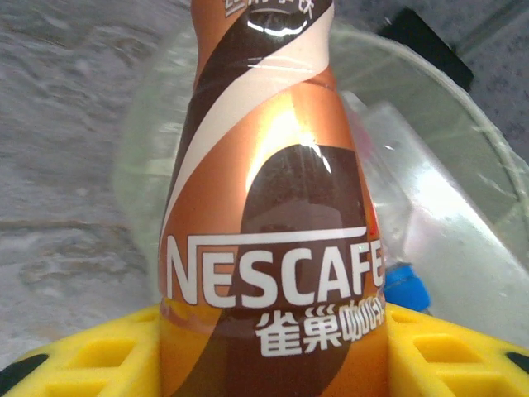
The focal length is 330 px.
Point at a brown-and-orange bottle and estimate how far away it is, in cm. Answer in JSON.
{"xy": [273, 248], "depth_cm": 5.7}
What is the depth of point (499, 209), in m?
0.25
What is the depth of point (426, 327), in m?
0.07
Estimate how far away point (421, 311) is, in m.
0.16
